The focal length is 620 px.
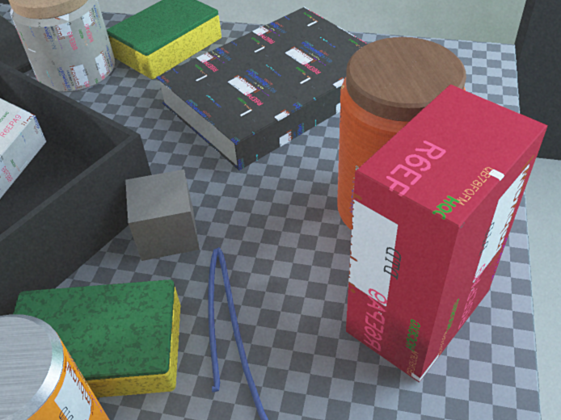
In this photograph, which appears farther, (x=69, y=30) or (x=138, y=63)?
(x=138, y=63)

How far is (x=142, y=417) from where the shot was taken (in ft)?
1.34

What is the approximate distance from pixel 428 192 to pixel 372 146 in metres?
0.12

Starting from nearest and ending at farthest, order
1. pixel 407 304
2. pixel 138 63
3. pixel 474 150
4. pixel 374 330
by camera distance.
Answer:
1. pixel 474 150
2. pixel 407 304
3. pixel 374 330
4. pixel 138 63

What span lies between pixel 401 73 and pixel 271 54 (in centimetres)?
24.1

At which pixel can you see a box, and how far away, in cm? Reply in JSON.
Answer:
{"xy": [435, 224], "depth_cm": 30.5}

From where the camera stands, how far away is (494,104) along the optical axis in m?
0.35

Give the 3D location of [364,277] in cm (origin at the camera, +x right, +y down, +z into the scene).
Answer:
(5.2, 4.2, 38.2)

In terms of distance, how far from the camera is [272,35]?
647 millimetres

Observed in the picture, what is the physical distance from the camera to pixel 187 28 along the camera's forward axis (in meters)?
0.66

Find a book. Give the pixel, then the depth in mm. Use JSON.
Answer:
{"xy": [263, 86], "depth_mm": 590}

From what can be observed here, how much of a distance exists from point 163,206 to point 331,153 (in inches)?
6.92

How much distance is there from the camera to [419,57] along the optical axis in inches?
16.63

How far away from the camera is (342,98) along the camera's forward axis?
428 millimetres

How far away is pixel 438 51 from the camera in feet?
1.40

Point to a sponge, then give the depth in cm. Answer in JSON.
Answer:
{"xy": [164, 34], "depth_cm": 65.2}

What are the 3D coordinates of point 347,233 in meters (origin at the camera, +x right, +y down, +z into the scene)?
(0.055, 0.019, 0.506)

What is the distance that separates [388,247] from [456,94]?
0.331 ft

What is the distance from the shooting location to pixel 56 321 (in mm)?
425

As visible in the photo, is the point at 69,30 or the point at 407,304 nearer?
the point at 407,304
